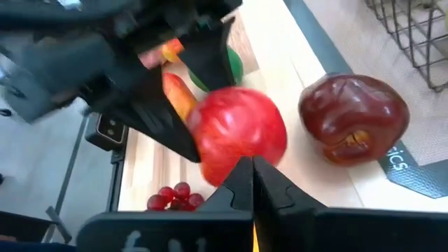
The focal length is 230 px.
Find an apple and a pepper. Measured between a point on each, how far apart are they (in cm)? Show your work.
Apple: at (236, 134), depth ~ 15.4 cm
Pepper: at (353, 120), depth ~ 16.4 cm
Offset in the image plane ~ 8.6 cm
Depth offset = 16.4 - 15.4 = 1.0 cm
Distance = sqrt(offset in the image plane**2 + depth offset**2) = sqrt(8.6**2 + 1.0**2) = 8.7 cm
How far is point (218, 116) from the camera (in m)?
0.161
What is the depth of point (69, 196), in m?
1.640
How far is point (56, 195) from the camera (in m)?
1.707
